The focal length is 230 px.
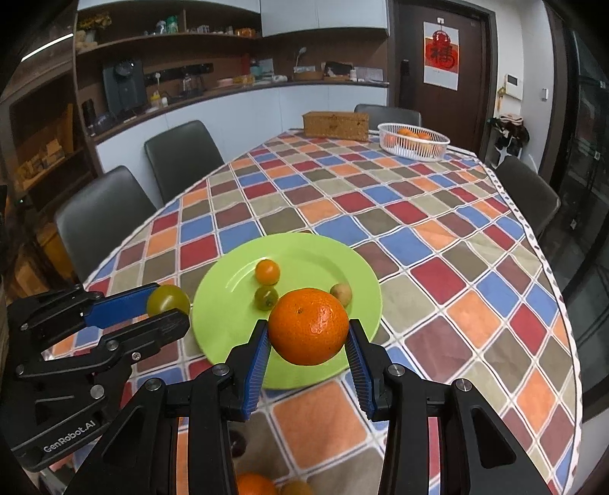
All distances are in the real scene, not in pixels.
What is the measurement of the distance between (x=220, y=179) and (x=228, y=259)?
366 mm

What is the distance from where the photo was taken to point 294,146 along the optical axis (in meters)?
0.737

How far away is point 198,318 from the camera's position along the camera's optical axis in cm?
23.6

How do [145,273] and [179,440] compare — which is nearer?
[179,440]

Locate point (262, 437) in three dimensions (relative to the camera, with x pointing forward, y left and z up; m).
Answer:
(0.162, 0.041, -0.155)

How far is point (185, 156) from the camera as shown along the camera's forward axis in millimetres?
886

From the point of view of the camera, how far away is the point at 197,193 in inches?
20.45

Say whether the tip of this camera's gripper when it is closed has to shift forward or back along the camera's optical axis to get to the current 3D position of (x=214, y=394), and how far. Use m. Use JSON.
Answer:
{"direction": "back", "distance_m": 0.066}

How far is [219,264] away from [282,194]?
0.759ft

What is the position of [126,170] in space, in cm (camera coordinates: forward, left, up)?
(61.7, 66.2, 33.6)

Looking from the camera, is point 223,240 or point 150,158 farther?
point 150,158

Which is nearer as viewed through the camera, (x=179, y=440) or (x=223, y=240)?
(x=179, y=440)

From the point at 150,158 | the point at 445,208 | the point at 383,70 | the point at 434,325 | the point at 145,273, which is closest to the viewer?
the point at 434,325

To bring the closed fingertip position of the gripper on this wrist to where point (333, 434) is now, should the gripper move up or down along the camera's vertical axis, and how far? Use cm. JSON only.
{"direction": "down", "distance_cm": 11.3}

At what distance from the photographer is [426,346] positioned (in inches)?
8.57

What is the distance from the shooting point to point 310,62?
59.08 inches

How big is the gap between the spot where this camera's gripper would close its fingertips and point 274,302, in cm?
12.8

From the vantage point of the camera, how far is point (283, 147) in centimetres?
73.7

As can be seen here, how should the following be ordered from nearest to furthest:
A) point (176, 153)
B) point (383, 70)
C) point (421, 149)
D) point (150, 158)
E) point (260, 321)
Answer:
point (260, 321), point (421, 149), point (150, 158), point (176, 153), point (383, 70)

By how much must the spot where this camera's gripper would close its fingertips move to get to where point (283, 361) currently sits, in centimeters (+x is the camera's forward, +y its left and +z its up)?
(7.9, 2.4, -5.7)

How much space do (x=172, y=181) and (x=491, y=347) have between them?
112.9cm

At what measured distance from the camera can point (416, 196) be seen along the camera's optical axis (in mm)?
450

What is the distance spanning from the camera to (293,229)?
0.375 metres

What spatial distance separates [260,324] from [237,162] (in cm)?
68.4

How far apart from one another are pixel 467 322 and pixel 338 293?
6.58 inches

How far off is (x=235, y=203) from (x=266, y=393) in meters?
0.374

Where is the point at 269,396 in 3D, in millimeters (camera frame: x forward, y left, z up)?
(192, 36, -125)
